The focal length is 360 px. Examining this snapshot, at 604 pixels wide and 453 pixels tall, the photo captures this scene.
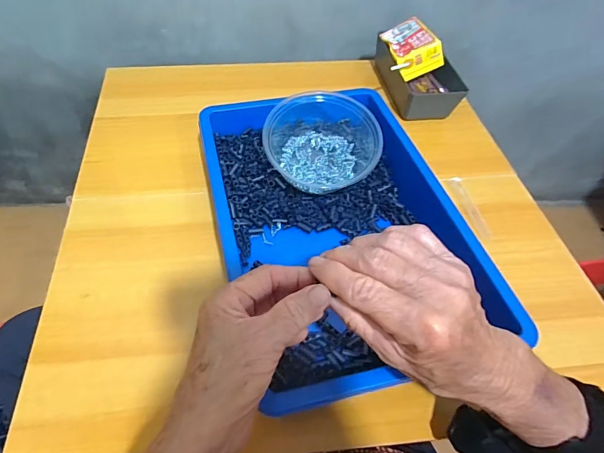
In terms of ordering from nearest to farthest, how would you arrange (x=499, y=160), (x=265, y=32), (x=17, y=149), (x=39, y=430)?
(x=39, y=430) → (x=499, y=160) → (x=265, y=32) → (x=17, y=149)

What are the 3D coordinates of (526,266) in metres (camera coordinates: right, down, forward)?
(0.258, 0.047, 0.454)

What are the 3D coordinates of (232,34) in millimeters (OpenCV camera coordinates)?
(-125, -341, 637)

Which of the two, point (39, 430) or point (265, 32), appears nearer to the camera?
point (39, 430)

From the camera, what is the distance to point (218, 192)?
1.268ft

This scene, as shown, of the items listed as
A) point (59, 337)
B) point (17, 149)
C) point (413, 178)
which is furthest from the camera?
point (17, 149)

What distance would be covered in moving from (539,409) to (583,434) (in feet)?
0.118

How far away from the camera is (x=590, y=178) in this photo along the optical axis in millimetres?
1103

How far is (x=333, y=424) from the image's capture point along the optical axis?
0.330 metres

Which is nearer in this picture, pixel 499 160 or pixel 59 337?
pixel 59 337

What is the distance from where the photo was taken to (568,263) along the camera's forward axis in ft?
1.508

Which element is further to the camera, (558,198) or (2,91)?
(558,198)

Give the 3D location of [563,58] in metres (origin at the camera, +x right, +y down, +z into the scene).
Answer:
(0.510, -0.331, 0.779)

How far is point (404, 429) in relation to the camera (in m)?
0.335

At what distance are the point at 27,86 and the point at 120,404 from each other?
0.673 metres

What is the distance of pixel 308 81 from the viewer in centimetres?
65.0

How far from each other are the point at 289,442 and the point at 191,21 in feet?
2.104

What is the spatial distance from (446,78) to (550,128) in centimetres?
48.0

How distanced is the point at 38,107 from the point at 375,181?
2.343 ft

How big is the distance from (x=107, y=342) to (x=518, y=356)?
34.3 centimetres

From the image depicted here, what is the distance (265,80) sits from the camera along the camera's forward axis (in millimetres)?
654

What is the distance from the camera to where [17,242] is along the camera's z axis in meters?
0.928

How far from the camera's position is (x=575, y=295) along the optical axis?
438 millimetres
